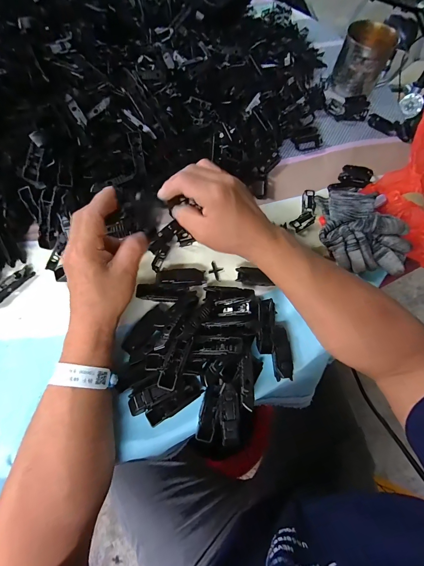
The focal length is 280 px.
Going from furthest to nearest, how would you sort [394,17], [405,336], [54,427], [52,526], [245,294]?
[394,17]
[245,294]
[405,336]
[54,427]
[52,526]

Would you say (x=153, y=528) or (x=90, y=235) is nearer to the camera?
(x=90, y=235)

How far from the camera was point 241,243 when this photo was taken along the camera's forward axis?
31.7 cm

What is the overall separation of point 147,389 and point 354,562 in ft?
0.816

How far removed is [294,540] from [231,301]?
0.274m

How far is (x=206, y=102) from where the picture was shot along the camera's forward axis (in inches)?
18.76

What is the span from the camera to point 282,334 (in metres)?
0.348

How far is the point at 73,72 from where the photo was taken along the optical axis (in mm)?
395

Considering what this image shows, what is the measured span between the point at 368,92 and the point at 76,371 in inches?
27.79

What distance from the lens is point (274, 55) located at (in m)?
0.575

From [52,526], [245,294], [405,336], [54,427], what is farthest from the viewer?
[245,294]

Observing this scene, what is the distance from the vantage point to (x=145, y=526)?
48.1cm

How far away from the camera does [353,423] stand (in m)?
0.567

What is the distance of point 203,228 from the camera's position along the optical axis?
0.319 m

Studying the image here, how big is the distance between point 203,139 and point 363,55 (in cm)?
35.9

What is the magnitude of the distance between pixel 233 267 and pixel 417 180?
33.2 cm

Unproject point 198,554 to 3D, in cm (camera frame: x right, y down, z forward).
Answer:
(-2.4, 45.8, 47.4)

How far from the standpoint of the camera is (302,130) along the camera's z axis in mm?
508

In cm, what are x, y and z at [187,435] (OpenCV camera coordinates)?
(-2.8, 17.4, 32.1)

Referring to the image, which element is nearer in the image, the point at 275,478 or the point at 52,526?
the point at 52,526

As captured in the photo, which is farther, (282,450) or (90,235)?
(282,450)

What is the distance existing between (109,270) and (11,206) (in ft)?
0.760

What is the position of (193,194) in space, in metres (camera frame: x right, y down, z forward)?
(-0.020, -0.096, 0.305)
